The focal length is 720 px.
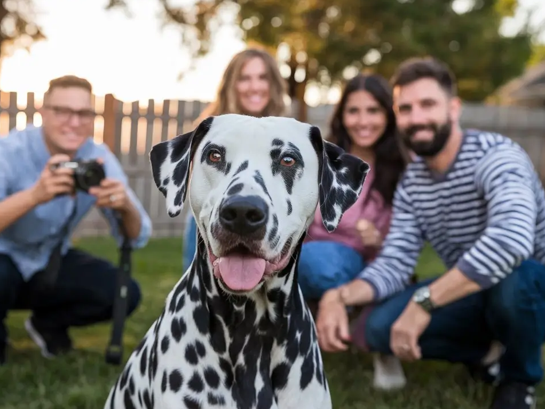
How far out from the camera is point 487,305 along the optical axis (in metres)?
3.57

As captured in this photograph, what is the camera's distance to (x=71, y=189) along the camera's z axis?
12.1 feet

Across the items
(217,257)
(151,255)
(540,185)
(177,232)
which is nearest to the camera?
(217,257)

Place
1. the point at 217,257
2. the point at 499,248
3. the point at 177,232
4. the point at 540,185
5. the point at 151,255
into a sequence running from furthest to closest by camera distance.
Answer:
the point at 177,232 → the point at 151,255 → the point at 540,185 → the point at 499,248 → the point at 217,257

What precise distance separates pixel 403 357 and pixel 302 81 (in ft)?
49.2

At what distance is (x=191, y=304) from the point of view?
2341 millimetres

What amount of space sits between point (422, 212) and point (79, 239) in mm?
7064

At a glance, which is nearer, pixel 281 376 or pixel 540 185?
pixel 281 376

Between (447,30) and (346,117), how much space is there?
1420 cm

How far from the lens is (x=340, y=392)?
3748 millimetres

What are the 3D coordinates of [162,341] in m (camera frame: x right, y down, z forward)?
(-0.35, 0.44, 2.32)

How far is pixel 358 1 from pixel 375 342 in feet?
46.9

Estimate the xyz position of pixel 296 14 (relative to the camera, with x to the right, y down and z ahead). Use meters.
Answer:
(0.55, -4.33, 16.46)

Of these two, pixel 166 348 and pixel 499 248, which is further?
pixel 499 248

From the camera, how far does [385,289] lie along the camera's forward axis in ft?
12.4

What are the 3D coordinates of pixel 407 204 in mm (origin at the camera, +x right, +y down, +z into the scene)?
(727, -2, 3941)

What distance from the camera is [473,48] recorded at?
59.0 feet

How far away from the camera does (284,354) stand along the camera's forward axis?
2.34 metres

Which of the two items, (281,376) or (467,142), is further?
(467,142)

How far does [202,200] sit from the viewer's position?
88.6 inches

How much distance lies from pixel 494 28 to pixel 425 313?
17.7 meters

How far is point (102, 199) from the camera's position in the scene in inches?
149

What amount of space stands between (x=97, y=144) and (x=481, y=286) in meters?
2.62
